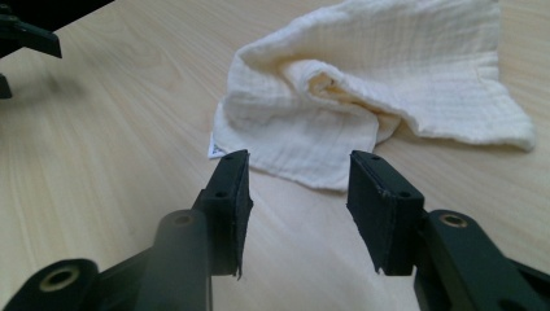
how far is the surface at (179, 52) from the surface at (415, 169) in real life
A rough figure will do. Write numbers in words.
twenty-seven centimetres
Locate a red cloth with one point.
not in this picture
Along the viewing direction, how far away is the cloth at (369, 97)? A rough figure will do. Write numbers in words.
nineteen centimetres
